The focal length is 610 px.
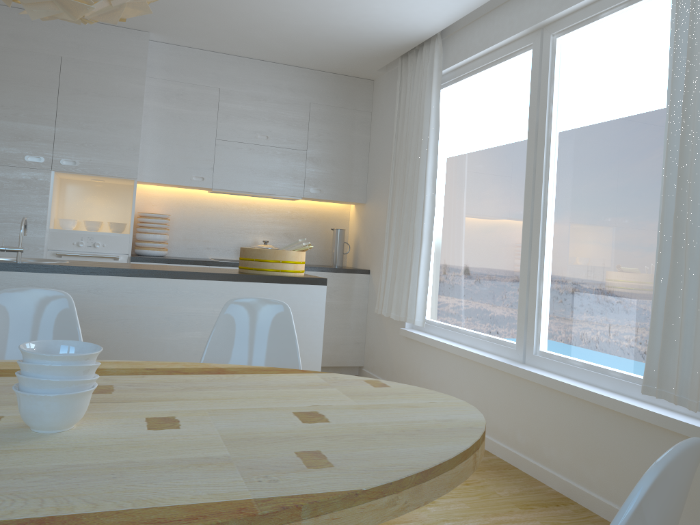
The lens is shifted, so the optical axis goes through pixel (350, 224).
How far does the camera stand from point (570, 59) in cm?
328

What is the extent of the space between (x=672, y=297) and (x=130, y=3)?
7.02 feet

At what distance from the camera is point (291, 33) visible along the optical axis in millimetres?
4545

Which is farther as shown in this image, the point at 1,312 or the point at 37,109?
the point at 37,109

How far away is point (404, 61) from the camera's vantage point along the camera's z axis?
4.92 meters

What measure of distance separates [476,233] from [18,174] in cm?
328

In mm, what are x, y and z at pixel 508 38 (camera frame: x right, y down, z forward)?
(964, -1131, 3685)

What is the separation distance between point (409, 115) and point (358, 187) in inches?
41.6

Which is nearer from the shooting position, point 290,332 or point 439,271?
point 290,332

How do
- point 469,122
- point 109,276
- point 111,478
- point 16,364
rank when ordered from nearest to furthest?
point 111,478, point 16,364, point 109,276, point 469,122

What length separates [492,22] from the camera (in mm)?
3854

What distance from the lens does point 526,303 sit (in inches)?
135

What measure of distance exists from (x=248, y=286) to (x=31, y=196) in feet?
7.34

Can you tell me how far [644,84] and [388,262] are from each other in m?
2.42

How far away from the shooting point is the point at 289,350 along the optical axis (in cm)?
234

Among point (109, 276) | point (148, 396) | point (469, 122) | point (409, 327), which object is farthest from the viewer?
point (409, 327)

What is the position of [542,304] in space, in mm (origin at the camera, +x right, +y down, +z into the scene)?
(1055, 440, 3319)

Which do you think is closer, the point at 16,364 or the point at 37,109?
the point at 16,364

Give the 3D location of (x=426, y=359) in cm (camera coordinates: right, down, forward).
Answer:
(55, 96, 430)

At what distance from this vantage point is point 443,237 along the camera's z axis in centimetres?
440

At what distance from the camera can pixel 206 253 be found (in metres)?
5.43

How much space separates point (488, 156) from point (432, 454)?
299 centimetres

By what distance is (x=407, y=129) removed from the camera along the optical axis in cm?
472
